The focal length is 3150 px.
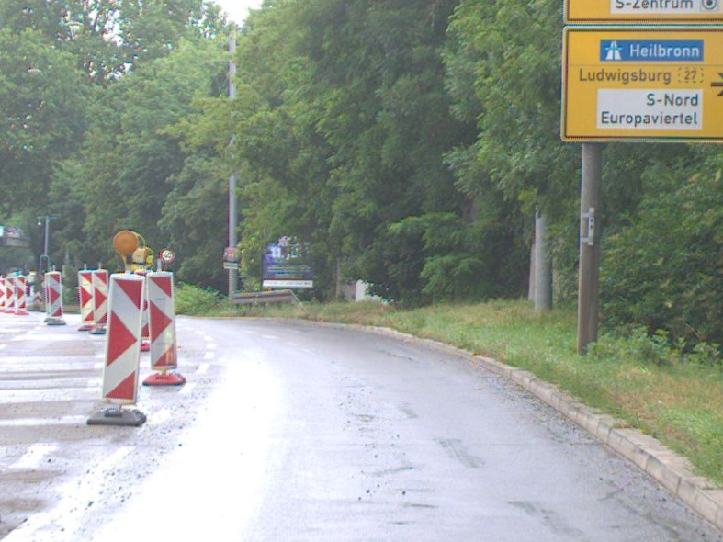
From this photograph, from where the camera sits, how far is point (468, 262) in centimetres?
6809

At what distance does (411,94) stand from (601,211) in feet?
55.8

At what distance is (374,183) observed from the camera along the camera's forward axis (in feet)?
257

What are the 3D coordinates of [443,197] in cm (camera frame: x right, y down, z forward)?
(193, -172, 7427)

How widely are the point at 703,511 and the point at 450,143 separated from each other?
54.8 meters

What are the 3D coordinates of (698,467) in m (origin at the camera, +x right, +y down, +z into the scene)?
(2.11, 1.22, 19.65)

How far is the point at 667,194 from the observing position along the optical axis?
4834 centimetres

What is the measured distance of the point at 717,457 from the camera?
19.8m

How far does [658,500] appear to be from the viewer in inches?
727

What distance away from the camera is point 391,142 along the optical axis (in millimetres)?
74102

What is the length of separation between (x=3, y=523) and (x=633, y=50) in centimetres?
2268

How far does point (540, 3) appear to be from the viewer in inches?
2197

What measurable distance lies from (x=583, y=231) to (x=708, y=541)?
40.3 m

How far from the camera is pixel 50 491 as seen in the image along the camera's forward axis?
19.0 m

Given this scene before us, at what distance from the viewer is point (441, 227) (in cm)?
7419

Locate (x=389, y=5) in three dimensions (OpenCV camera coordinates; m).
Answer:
(0.64, -6.03, 71.98)
